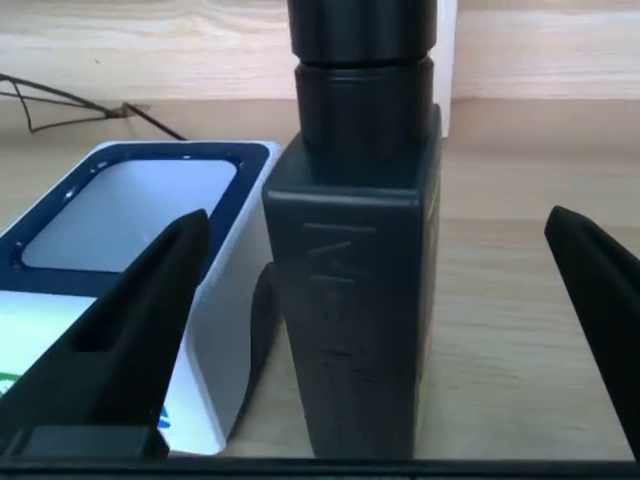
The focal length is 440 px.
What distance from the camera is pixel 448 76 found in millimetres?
343

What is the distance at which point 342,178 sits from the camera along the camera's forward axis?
8.5 centimetres

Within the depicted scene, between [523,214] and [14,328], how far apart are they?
0.804 feet

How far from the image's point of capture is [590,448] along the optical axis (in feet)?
0.460

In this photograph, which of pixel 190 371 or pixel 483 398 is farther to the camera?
pixel 483 398

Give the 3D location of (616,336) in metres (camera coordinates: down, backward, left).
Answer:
(0.020, -0.086, -0.061)

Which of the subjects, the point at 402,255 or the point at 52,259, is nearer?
the point at 402,255

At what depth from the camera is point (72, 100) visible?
53.7cm

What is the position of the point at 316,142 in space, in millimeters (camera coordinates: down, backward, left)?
(-21, -95, 1)

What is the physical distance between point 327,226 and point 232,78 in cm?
44.5

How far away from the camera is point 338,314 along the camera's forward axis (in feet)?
0.313

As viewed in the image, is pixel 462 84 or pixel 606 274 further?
pixel 462 84

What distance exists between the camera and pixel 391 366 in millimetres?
101

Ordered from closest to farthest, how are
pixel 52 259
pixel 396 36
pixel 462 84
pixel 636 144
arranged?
pixel 396 36, pixel 52 259, pixel 636 144, pixel 462 84

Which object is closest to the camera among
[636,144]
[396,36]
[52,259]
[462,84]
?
[396,36]

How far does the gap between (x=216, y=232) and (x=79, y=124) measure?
0.403 meters

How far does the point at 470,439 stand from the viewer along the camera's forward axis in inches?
5.81

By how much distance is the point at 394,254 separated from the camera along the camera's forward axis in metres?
0.083

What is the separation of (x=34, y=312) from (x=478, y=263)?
0.616ft

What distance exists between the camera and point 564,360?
0.167 m

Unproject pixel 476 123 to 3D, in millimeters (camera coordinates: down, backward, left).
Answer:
(-100, -364, -134)

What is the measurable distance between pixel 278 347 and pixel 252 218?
61 millimetres

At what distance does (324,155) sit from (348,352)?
4.6 cm
